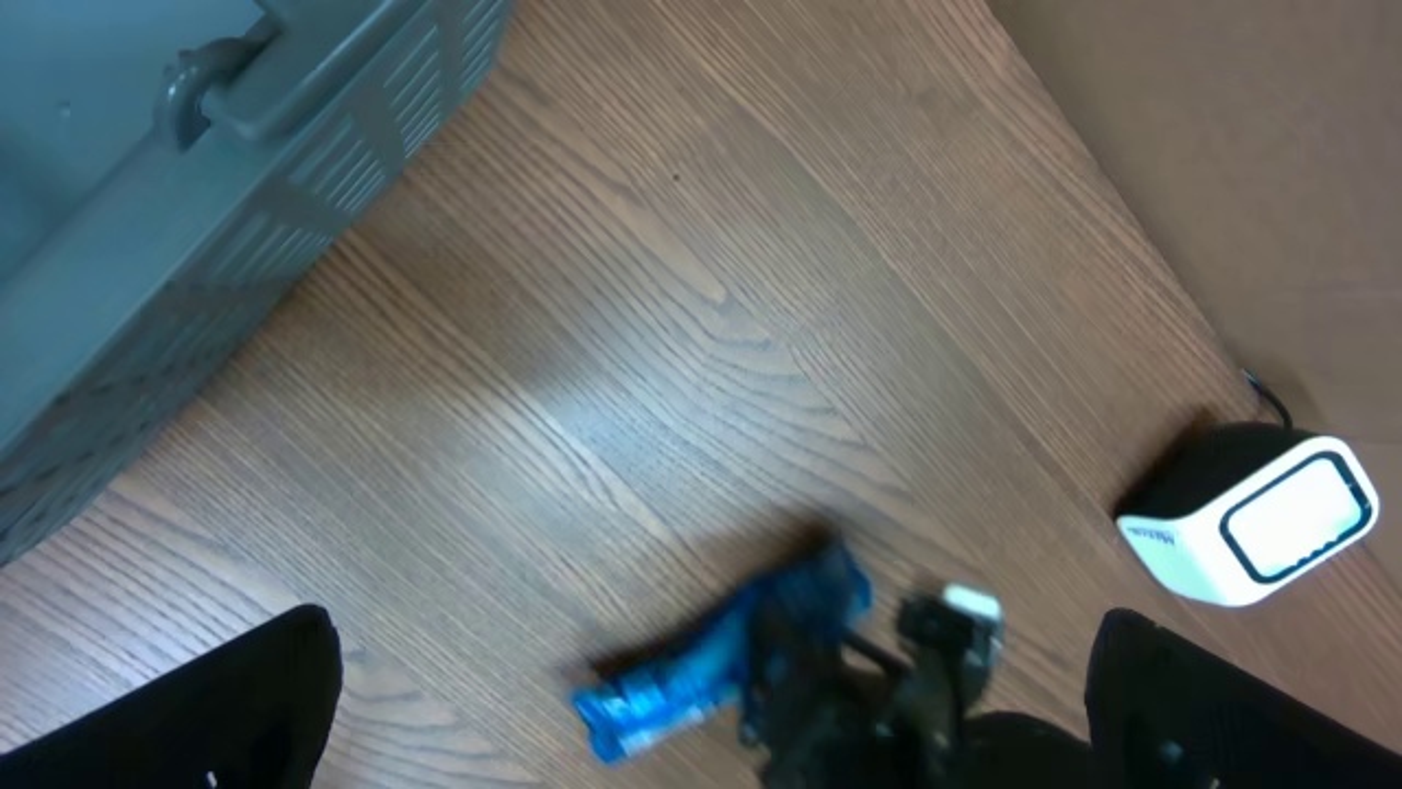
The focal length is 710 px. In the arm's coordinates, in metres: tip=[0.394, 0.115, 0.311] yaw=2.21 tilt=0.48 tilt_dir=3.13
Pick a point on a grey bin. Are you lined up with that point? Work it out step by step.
Grey bin: at (178, 207)
Spot straight below the gripper: (533, 409)
Gap right in the image ≈ -0.093 m
Gap up in the image ≈ 0.071 m
Image right, in the arm's axes = (cos(yaw), sin(yaw)) = (cos(2.21), sin(2.21)) = (-0.597, 0.803)
Image up, in the arm's axes = (-sin(yaw), cos(yaw)) = (-0.803, -0.597)
Move = gap right × image right + gap up × image up = -0.093 × (-0.597, 0.803) + 0.071 × (-0.803, -0.597) = (-0.001, -0.117) m
Target = tip + move = (0.394, 0.115) + (-0.001, -0.117) = (0.393, -0.002) m
Length of the move = √((-0.001)² + (-0.117)²) = 0.117 m
Lined up (within 0.02 m)? 0.117 ≥ 0.02, so no
